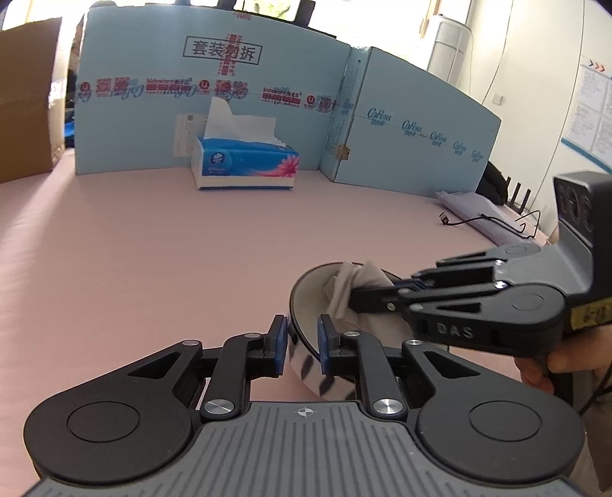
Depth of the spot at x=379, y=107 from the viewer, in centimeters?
47.3 centimeters
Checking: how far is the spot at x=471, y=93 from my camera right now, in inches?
69.6 inches
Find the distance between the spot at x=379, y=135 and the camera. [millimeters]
509 millimeters
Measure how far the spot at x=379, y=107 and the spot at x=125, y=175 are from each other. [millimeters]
463 millimeters
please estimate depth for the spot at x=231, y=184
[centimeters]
40.1 centimeters
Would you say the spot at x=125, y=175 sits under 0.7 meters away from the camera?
yes
